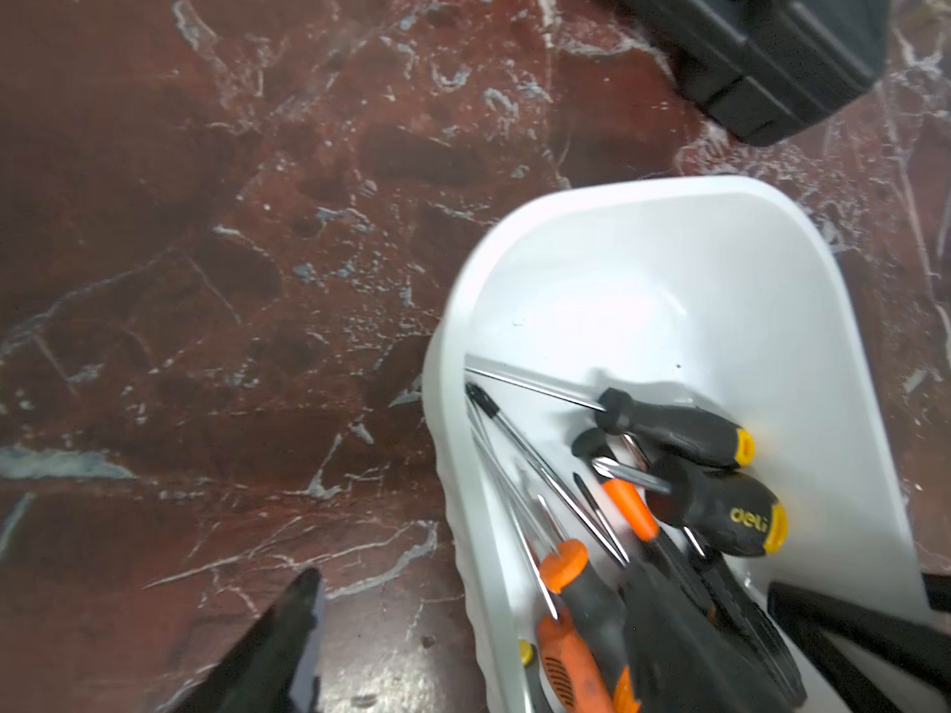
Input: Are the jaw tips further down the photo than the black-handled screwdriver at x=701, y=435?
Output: Yes.
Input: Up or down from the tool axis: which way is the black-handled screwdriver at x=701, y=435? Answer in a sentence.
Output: It's down in the gripper's frame.
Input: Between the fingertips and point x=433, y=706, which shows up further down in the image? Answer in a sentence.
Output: Point x=433, y=706 is further down in the image.
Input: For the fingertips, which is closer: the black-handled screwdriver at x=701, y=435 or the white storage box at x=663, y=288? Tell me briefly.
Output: Nearer: the black-handled screwdriver
